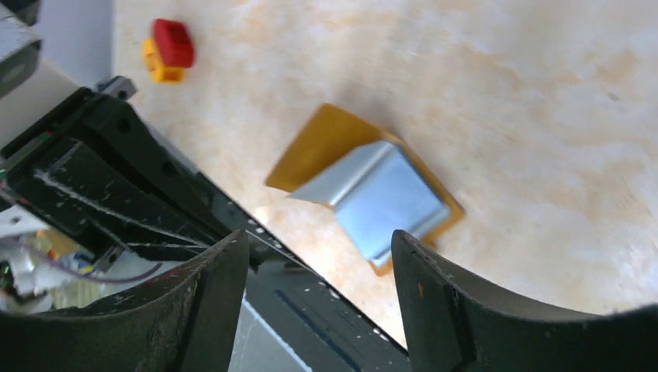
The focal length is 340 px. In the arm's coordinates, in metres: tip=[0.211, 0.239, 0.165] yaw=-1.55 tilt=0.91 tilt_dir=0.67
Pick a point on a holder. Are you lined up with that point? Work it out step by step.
Holder: at (326, 136)
Going straight down, the gripper lands at: (440, 185)
Offset right in the image ≈ -0.078 m
Offset up in the image ≈ 0.038 m
Image right, in the arm's axes = (cos(yaw), sin(yaw)) = (cos(-1.55), sin(-1.55)) = (0.021, -1.000)
Image up, in the arm's axes = (-sin(yaw), cos(yaw)) = (1.000, 0.021)
Move = offset right · image right + offset up · image up = -0.078 · (0.021, -1.000) + 0.038 · (1.000, 0.021) = (0.036, 0.079) m
Target = tip + move = (0.211, 0.239) + (0.036, 0.079) = (0.247, 0.318) m
Distance to move = √(0.036² + 0.079²) = 0.087 m
Lined up (within 0.02 m)? 0.087 ≥ 0.02, so no
